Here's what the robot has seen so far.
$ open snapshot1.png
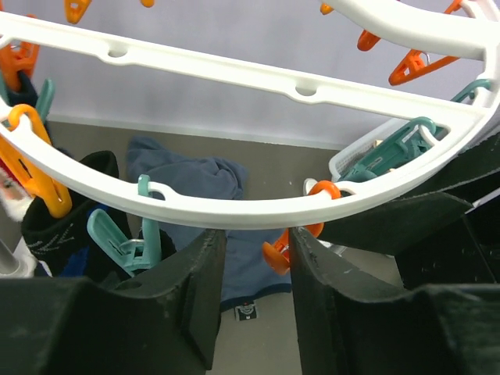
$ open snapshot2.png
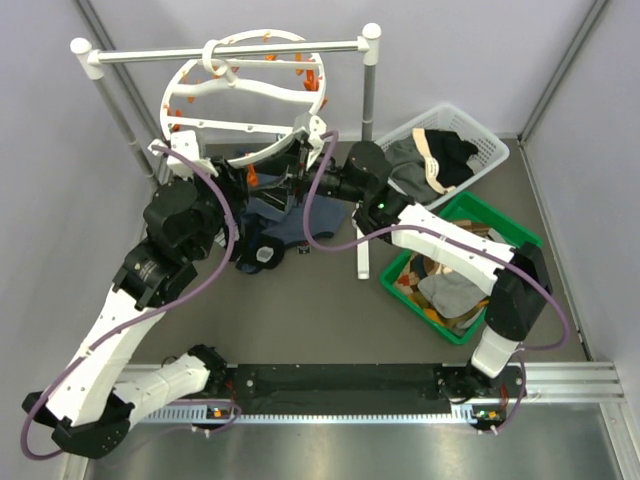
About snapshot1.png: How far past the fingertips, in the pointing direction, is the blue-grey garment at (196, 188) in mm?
It's 262 mm.
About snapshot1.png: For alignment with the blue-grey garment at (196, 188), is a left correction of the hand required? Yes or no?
Yes.
